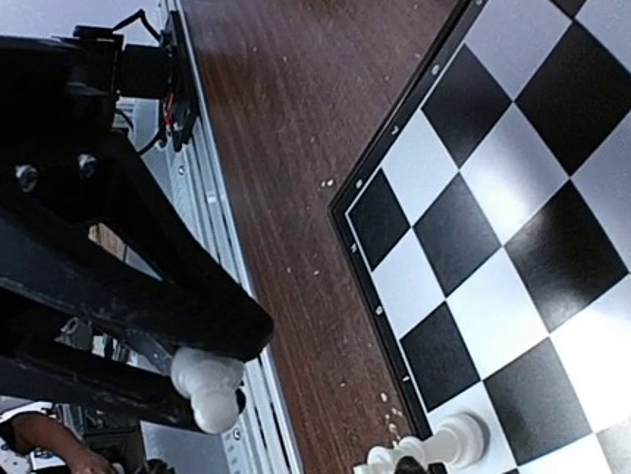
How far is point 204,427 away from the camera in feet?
0.311

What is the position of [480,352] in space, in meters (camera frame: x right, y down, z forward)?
(0.054, 0.038, 0.156)

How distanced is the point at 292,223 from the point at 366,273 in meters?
0.105

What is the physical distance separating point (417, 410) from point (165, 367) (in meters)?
0.103

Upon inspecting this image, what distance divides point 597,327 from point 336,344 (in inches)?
6.37

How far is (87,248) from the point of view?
0.295 feet

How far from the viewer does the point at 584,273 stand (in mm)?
123

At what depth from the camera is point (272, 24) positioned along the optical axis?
1.083 feet

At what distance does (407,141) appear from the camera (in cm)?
18.9

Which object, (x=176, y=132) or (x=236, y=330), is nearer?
(x=236, y=330)

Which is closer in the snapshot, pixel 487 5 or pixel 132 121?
pixel 487 5

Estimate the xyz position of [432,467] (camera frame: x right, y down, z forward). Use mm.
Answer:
(45, 87, 173)

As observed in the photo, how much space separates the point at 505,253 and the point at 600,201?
0.037 meters

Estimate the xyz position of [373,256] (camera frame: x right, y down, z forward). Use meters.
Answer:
(0.024, 0.008, 0.208)

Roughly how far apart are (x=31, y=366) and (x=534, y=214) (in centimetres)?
13.8

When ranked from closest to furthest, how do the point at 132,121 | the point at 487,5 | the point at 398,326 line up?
the point at 487,5
the point at 398,326
the point at 132,121

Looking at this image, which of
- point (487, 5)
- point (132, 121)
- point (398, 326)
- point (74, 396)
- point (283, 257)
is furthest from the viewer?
point (132, 121)

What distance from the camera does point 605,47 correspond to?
113 mm

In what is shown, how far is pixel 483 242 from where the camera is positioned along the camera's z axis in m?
0.155

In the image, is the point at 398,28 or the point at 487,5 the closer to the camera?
the point at 487,5

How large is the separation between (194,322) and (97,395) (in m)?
0.030

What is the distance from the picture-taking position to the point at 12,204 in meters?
0.084

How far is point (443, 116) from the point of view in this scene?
6.70 inches
